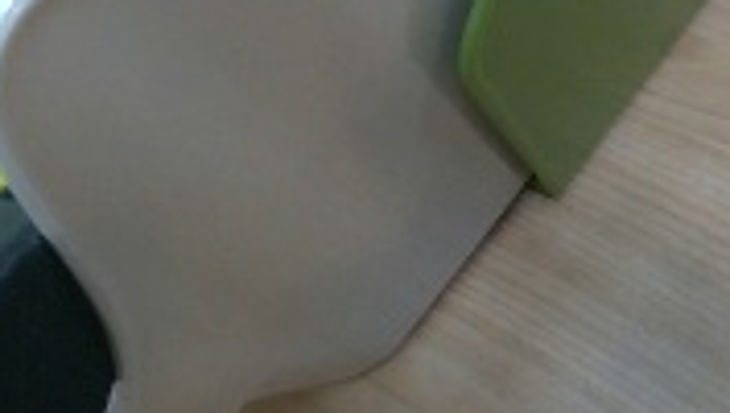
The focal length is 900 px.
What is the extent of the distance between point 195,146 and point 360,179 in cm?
2.9

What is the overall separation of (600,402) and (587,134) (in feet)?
0.17

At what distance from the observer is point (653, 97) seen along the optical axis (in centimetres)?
19.1

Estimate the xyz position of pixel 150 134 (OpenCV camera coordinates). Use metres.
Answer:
(-0.018, -0.006, 0.075)

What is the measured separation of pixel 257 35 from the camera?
7.9 cm

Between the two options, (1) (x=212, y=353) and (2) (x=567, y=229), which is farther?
(2) (x=567, y=229)

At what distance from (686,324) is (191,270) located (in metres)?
0.10

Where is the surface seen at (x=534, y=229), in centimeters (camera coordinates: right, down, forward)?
(3.3, 0.4, 17.6)

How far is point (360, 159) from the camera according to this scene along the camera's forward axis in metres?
0.10

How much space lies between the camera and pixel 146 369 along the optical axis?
3.63 inches

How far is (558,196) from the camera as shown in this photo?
178 mm

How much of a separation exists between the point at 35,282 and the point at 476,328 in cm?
10.6

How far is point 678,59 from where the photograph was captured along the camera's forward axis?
7.72 inches

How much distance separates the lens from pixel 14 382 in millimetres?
70

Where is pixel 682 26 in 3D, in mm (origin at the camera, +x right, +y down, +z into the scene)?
(70, -40, 194)

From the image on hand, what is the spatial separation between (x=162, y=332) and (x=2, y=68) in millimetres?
37

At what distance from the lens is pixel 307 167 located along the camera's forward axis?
9.5 centimetres

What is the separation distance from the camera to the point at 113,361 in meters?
0.09

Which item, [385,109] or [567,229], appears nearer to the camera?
[385,109]

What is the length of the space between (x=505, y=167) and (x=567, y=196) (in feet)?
0.08

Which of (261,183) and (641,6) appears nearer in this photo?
(261,183)
